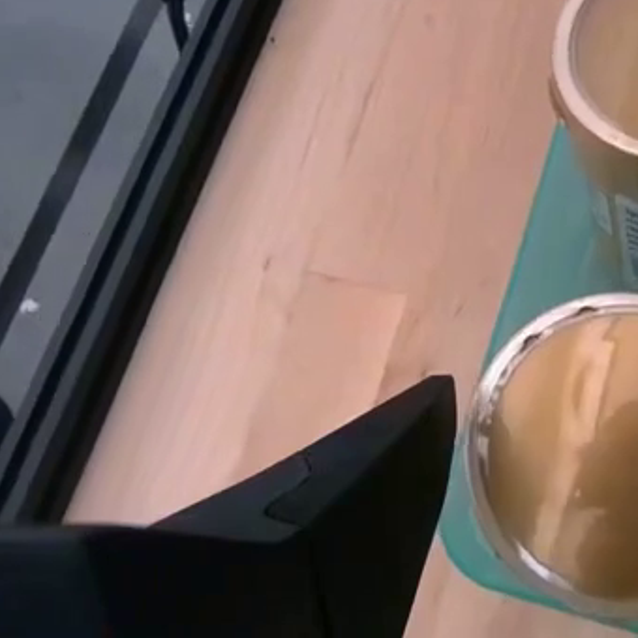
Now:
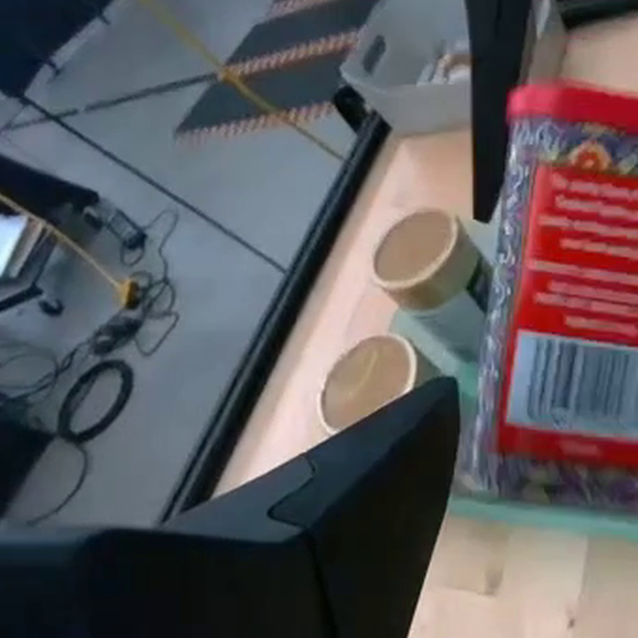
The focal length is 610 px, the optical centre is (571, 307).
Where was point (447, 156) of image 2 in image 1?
out of view
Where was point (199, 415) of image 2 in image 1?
[21, 148]
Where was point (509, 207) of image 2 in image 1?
moved
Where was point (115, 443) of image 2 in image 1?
out of view
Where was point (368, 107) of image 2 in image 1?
out of view
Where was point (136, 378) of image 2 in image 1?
out of view
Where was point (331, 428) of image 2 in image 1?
[536, 562]
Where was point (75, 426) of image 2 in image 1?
out of view
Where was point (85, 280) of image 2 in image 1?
out of view
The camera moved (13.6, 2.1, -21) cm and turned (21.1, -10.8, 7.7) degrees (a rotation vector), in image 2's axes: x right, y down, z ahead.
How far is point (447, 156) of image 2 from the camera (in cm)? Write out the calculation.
In image 1: out of view, so can't triangulate
Depth ≈ 58.0 cm
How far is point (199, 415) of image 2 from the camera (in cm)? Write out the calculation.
In image 1: (21, 148)
Lens distortion: too large to triangulate
Depth ≈ 176.2 cm
